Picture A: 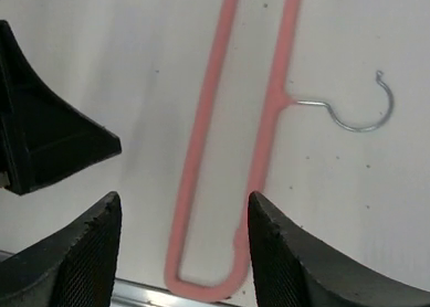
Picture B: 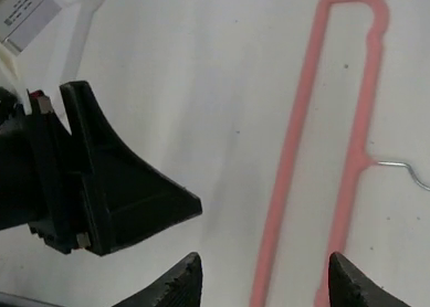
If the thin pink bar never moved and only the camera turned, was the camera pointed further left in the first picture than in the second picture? no
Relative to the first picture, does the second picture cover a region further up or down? up
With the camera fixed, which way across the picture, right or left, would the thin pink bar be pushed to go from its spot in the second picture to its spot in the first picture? left
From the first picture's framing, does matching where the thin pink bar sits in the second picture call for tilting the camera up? yes
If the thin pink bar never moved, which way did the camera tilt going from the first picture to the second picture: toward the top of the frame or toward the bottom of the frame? toward the top of the frame
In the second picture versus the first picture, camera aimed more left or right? left
